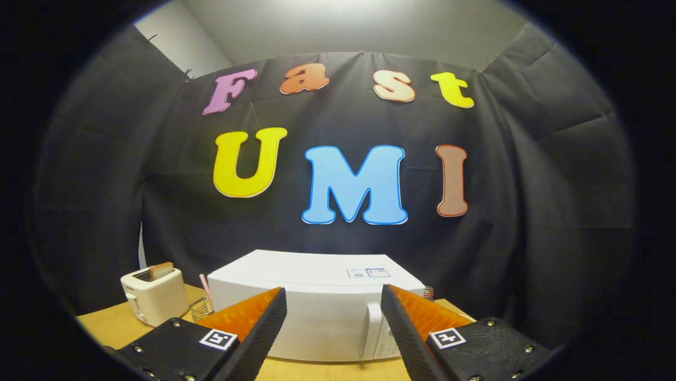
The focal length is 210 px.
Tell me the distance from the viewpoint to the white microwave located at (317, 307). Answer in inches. 11.8
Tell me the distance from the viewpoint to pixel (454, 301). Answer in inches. 24.2
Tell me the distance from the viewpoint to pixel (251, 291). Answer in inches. 11.7
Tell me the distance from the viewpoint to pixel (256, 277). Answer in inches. 13.1
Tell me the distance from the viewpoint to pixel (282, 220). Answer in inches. 26.2
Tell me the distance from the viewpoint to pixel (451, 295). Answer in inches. 24.5
